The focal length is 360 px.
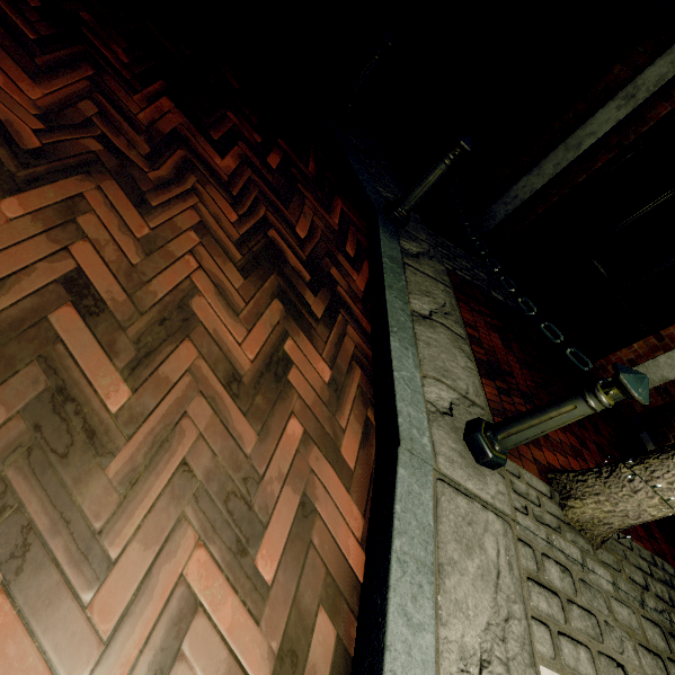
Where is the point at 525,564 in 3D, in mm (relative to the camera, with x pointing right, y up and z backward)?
(993, -1198, -1910)

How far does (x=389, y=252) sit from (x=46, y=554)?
274 centimetres

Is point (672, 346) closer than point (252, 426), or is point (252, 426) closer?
point (252, 426)

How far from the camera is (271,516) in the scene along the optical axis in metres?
1.38

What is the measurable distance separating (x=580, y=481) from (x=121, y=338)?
2.88 metres

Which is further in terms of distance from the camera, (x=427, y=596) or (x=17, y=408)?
(x=427, y=596)

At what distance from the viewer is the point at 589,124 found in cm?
487

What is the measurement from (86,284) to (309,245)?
1542 millimetres

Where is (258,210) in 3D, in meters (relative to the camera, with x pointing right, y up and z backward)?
(-0.55, 0.88, -2.51)

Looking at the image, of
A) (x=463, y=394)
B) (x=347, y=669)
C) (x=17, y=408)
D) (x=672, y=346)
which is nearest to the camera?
(x=17, y=408)

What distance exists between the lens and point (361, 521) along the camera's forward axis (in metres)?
1.62

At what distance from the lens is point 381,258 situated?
291 cm

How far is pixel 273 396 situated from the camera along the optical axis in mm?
1707

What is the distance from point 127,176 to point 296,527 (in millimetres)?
1950

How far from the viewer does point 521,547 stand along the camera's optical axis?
1966 mm

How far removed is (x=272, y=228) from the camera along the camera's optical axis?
8.17 feet

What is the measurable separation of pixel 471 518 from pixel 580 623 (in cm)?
85

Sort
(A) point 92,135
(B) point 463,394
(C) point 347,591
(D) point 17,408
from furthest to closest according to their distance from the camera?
(B) point 463,394
(A) point 92,135
(C) point 347,591
(D) point 17,408

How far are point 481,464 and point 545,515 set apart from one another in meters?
0.65

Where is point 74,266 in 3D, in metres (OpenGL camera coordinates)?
(-1.07, 0.29, -1.45)

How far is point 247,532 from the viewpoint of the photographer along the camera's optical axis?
1296 mm

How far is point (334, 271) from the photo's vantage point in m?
2.68

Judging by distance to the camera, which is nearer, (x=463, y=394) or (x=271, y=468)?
(x=271, y=468)
